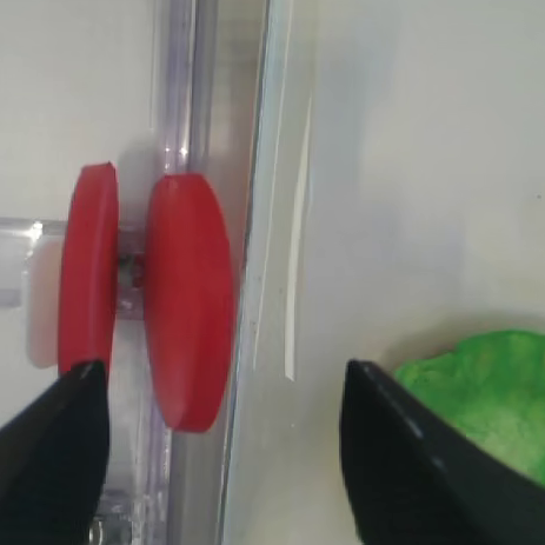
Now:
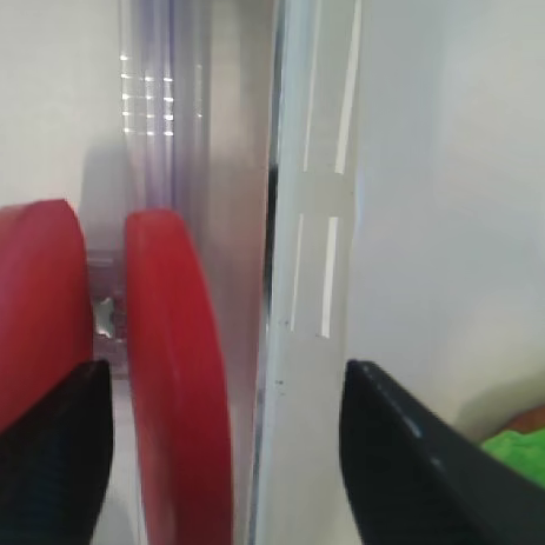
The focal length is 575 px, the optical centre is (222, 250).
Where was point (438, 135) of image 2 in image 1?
[365, 146]
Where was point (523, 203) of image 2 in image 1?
[423, 195]
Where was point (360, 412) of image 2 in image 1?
on the gripper
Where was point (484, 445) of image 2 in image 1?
[399, 369]
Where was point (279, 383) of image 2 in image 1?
[253, 323]
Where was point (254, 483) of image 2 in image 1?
[231, 409]
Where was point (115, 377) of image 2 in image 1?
[130, 319]
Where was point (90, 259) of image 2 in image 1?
[119, 225]
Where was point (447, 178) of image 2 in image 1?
[372, 176]
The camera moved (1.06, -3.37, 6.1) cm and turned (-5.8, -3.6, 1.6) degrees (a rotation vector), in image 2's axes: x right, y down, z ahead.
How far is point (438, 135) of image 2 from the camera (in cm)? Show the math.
Same point in image 1: (365, 146)
Lens distortion: small
Without the rotation = (365, 146) rotated by (5.8, 3.6, -1.6) degrees = (404, 77)
Parallax in y = 77 - 135 = -58 px
Pixels from centre = 77 - 250 = -173 px
Depth = (focal length * move down - pixels from centre * move ahead) / parallax = (575 * (-3.37) - (-173) * 6.1) / (-58) = (-1937.75 - (-1055.3)) / (-58) = -882.45 / (-58) = 15.2 cm
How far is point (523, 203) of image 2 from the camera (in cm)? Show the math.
Same point in image 1: (423, 195)
Lens distortion: small
Without the rotation = (423, 195) rotated by (5.8, 3.6, -1.6) degrees = (466, 127)
Parallax in y = 127 - 203 = -76 px
Pixels from centre = 127 - 250 = -123 px
Depth = (focal length * move down - pixels from centre * move ahead) / parallax = (575 * (-3.37) - (-123) * 6.1) / (-76) = (-1937.75 - (-750.3)) / (-76) = -1187.45 / (-76) = 15.6 cm
